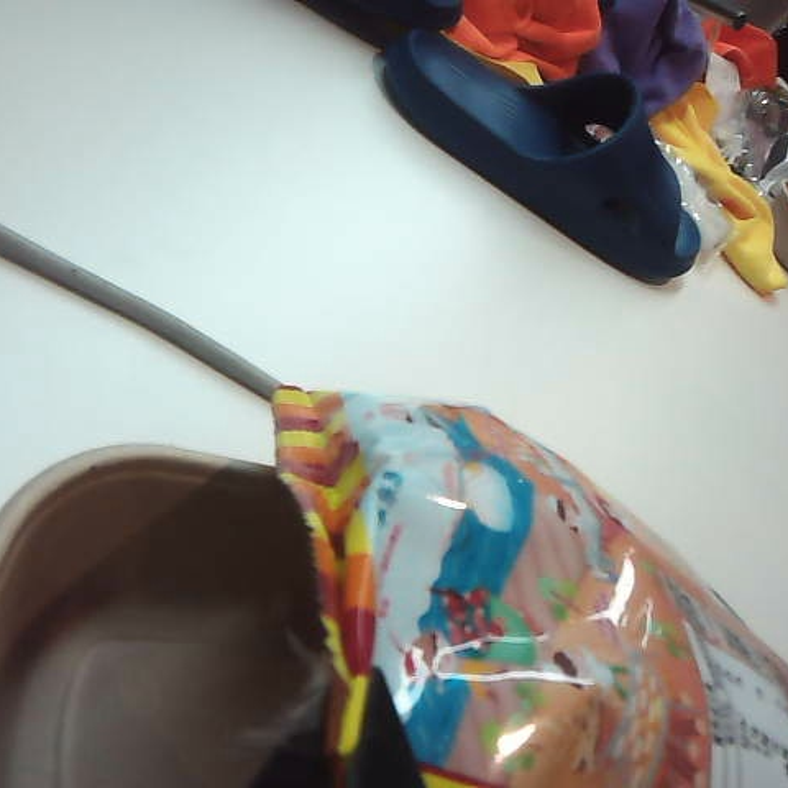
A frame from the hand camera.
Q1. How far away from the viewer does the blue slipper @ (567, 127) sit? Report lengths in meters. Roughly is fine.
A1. Its depth is about 0.56 m.

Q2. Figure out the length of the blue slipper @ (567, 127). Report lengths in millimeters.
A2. Roughly 257 mm at its longest.

